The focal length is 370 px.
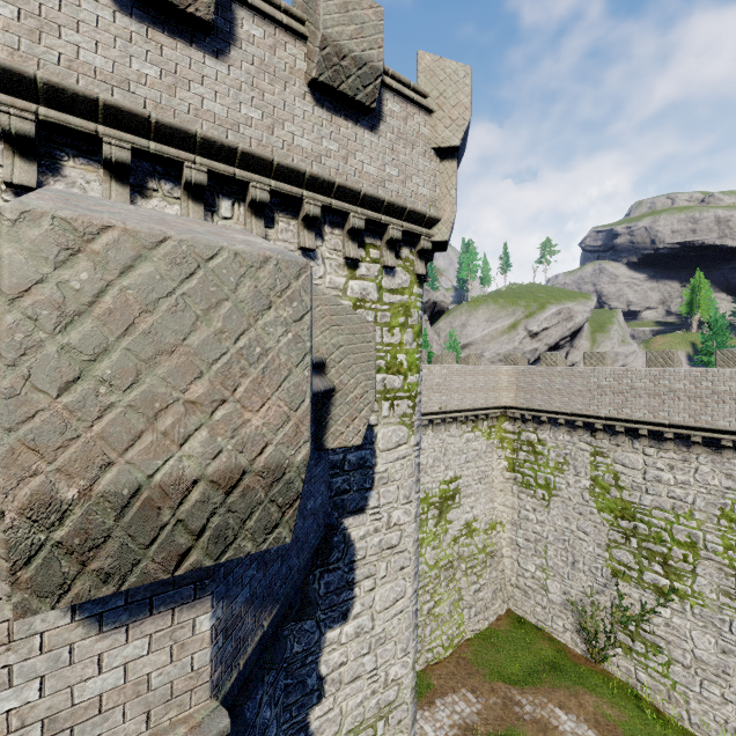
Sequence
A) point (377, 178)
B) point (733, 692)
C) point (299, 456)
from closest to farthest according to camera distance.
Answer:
point (299, 456) → point (377, 178) → point (733, 692)

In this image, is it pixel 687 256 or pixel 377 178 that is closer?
pixel 377 178

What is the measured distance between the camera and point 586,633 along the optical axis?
20191 millimetres

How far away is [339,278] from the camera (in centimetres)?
757

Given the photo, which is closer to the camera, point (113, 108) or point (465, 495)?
point (113, 108)

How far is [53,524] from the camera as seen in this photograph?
1.57 m

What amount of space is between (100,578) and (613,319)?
284 ft

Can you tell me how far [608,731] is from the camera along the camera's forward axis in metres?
16.1

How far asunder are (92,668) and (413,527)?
760 centimetres

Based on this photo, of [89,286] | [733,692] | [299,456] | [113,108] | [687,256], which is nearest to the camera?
[89,286]

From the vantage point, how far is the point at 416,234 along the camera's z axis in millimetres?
8475

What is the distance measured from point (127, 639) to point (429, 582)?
2132 cm

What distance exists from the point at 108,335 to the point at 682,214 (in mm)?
103843

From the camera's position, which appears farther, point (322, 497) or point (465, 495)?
point (465, 495)

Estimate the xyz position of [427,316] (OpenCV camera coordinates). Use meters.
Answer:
(11.00, -9.52, 68.18)

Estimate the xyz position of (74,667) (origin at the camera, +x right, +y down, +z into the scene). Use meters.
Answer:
(-1.67, 1.71, 2.12)

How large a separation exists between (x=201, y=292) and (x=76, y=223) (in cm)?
54

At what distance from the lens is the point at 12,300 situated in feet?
4.74

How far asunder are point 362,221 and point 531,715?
21999mm

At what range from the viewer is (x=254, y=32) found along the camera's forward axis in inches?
240

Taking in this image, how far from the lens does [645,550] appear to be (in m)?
18.3

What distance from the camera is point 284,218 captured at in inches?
270

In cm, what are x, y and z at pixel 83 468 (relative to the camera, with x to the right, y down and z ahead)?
(-121, 43, 158)
